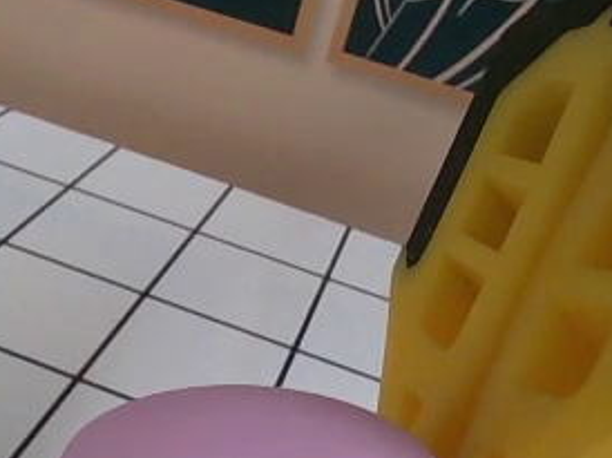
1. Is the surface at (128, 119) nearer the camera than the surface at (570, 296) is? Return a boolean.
False
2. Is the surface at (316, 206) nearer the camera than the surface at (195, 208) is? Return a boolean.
False
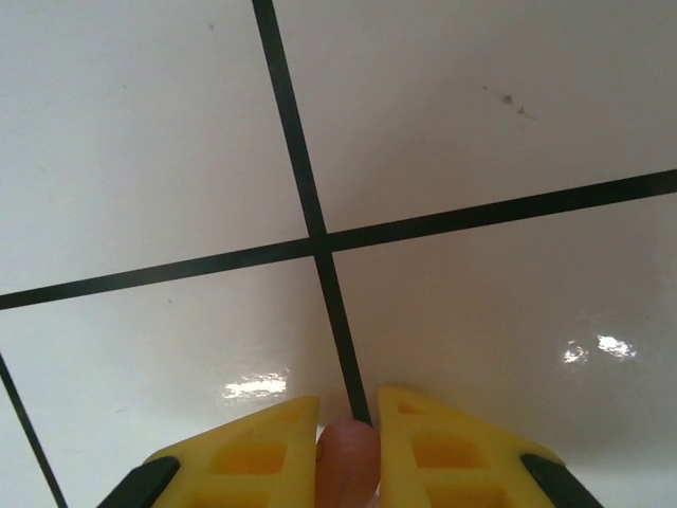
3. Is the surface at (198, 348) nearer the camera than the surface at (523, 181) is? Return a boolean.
False
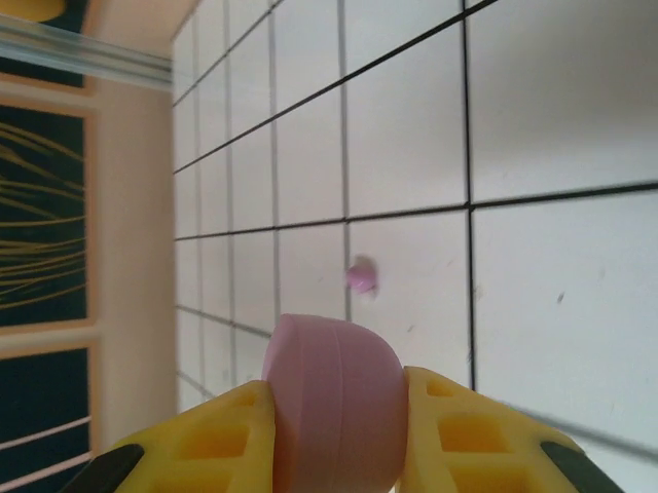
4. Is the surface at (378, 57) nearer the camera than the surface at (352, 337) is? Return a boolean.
False
